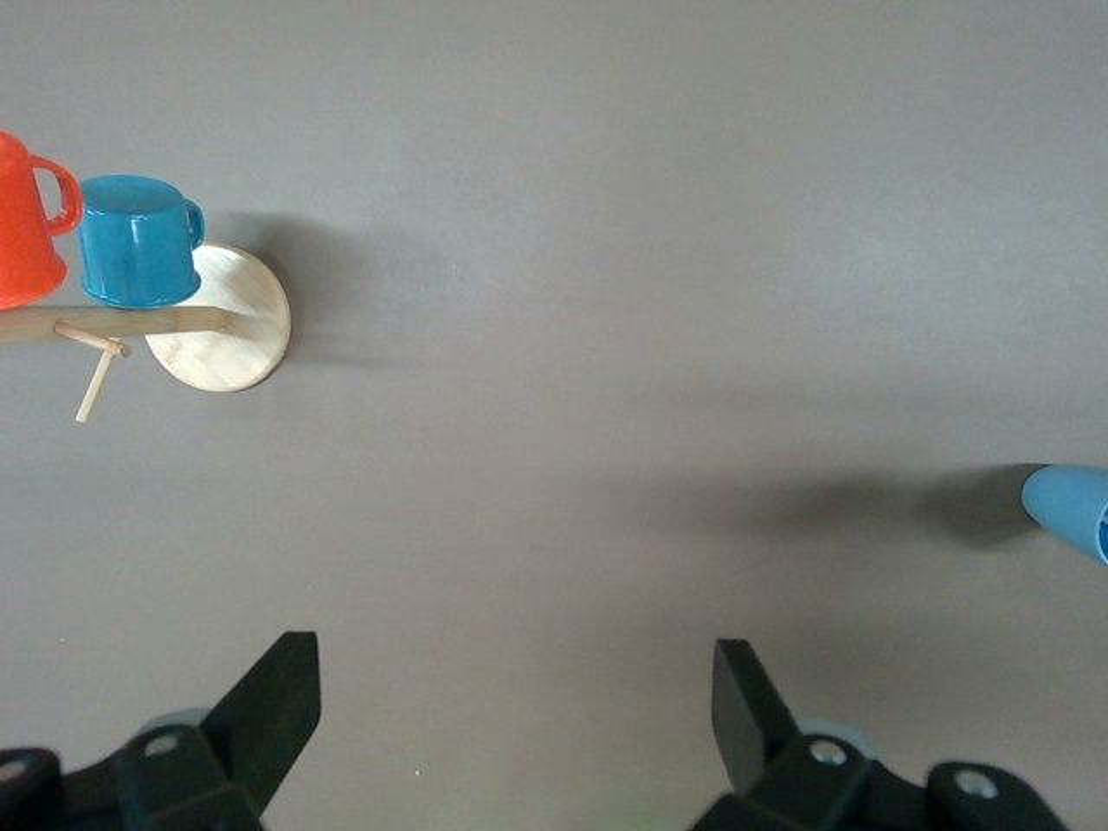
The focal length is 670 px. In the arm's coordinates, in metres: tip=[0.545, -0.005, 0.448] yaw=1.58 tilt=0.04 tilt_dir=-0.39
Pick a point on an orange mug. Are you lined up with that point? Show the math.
Orange mug: at (32, 269)
Going straight down, the gripper lands at: (556, 430)
Error right in the image ≈ -0.258 m
Error up in the image ≈ 0.124 m
Image right, in the arm's axes = (cos(yaw), sin(yaw)) = (cos(1.58), sin(1.58)) = (-0.009, 1.000)
Image up, in the arm's axes = (-sin(yaw), cos(yaw)) = (-1.000, -0.009)
Move = error right · image right + error up · image up = -0.258 · (-0.009, 1.000) + 0.124 · (-1.000, -0.009) = (-0.122, -0.259) m
Goal = tip + move = (0.545, -0.005) + (-0.122, -0.259) = (0.423, -0.264) m
Length of the move = √((-0.122)² + (-0.259)²) = 0.286 m
Lined up (within 0.02 m)? 0.286 ≥ 0.02, so no
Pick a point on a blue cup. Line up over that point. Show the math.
Blue cup: at (141, 232)
Going straight down, the gripper lands at: (556, 430)
Error right in the image ≈ -0.267 m
Error up in the image ≈ 0.158 m
Image right, in the arm's axes = (cos(yaw), sin(yaw)) = (cos(1.58), sin(1.58)) = (-0.009, 1.000)
Image up, in the arm's axes = (-sin(yaw), cos(yaw)) = (-1.000, -0.009)
Move = error right · image right + error up · image up = -0.267 · (-0.009, 1.000) + 0.158 · (-1.000, -0.009) = (-0.156, -0.268) m
Goal = tip + move = (0.545, -0.005) + (-0.156, -0.268) = (0.389, -0.273) m
Length of the move = √((-0.156)² + (-0.268)²) = 0.310 m
Lined up to begin with (within 0.02 m)? 0.310 ≥ 0.02, so no
